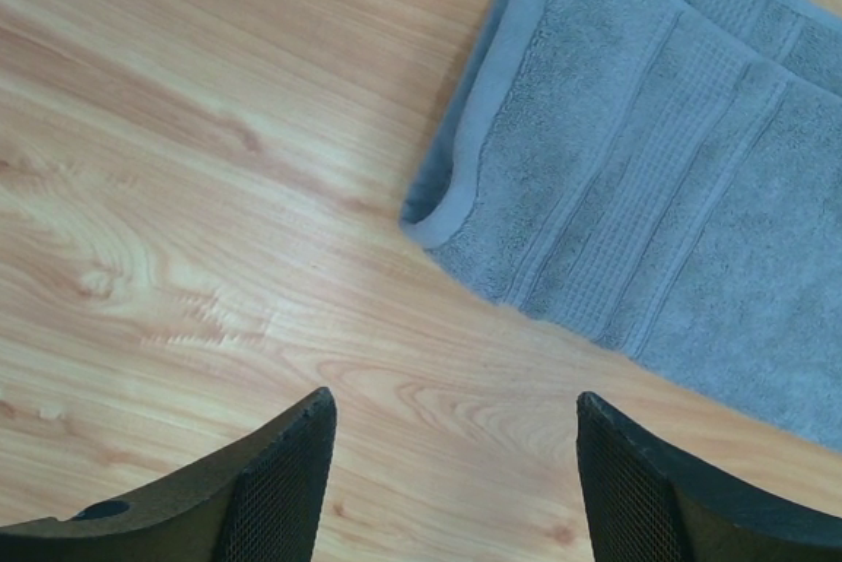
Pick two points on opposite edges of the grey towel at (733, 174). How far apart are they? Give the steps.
Physical size ~ 18.8 cm
Edge pixels: (649, 367), (809, 3)
Apparent size = sqrt((809 - 649)**2 + (367 - 3)**2) = 398 px
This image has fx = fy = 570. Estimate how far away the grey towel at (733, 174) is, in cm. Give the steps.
Distance from the camera = focal length * physical size / apparent size = 570 * 18.8 / 398 = 26.9 cm
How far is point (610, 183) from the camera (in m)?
0.275
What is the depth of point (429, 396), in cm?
30.3
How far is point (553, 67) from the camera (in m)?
0.253
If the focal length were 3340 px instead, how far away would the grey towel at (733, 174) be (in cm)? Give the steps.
Distance from the camera = focal length * physical size / apparent size = 3340 * 18.8 / 398 = 157.8 cm
